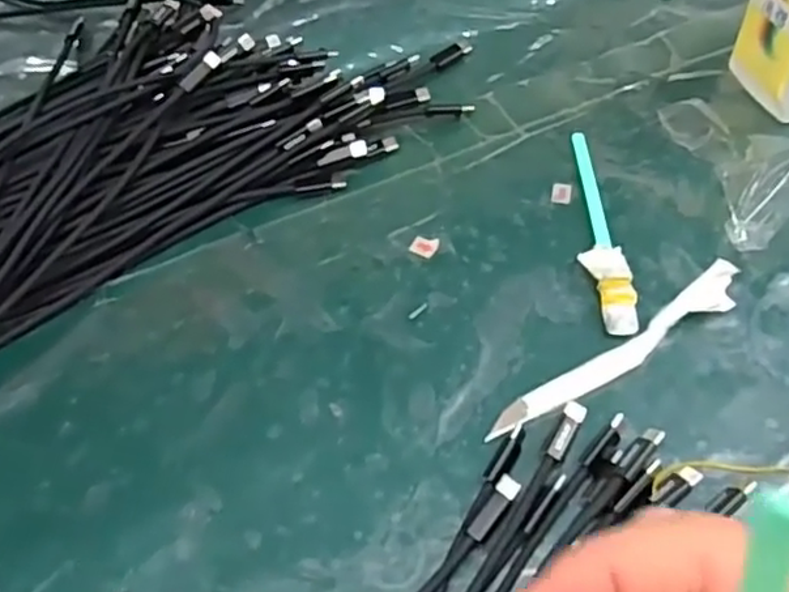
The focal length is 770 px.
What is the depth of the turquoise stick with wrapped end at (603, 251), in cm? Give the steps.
Endpoints: (571, 136), (637, 331)
True size: about 9.8 cm
Size in pixels = sqrt((637 - 571)^2 + (331 - 136)^2) = 206 px
Distance from the camera = focal length * true size / size in pixels = 770 * 9.8 / 206 = 36.6 cm
